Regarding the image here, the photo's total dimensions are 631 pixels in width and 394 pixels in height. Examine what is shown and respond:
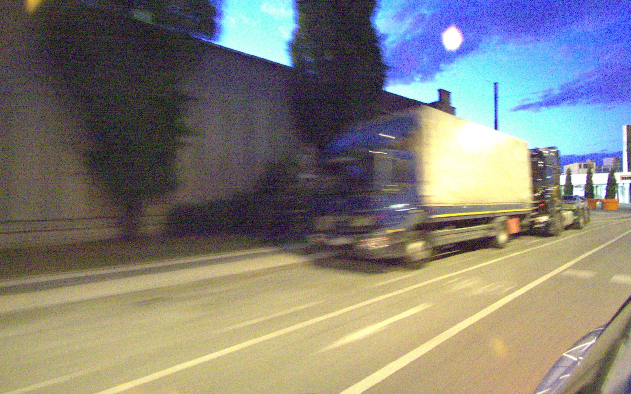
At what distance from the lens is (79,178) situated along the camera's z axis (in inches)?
438

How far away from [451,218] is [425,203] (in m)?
1.00

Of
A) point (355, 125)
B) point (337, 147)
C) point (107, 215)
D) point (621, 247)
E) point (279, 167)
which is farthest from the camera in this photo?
point (279, 167)

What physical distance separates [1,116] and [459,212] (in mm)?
13559

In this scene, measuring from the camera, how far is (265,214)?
12.6 metres

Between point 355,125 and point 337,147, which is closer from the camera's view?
point 337,147

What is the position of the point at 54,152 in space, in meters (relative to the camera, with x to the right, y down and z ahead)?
(-8.46, -1.30, 10.74)

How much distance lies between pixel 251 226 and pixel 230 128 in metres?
4.70

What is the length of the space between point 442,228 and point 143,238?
9.73m

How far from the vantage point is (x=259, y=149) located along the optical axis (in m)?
15.6

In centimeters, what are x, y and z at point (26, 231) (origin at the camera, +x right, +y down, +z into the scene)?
(-902, 116, 1032)

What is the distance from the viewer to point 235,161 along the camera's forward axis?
14.9 meters

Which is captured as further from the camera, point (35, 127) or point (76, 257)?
point (35, 127)

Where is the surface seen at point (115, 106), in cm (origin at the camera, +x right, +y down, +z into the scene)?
(-596, -254, 994)

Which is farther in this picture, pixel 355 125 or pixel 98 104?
pixel 98 104

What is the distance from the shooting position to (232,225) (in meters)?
13.6

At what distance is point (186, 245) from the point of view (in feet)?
34.7

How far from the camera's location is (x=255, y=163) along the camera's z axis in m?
15.5

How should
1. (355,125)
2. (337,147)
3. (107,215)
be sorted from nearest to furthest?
1. (337,147)
2. (355,125)
3. (107,215)

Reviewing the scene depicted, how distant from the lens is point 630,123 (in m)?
66.0

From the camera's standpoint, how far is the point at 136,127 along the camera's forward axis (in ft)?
33.7

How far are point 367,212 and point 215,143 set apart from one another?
31.5ft

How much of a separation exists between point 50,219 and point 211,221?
507cm
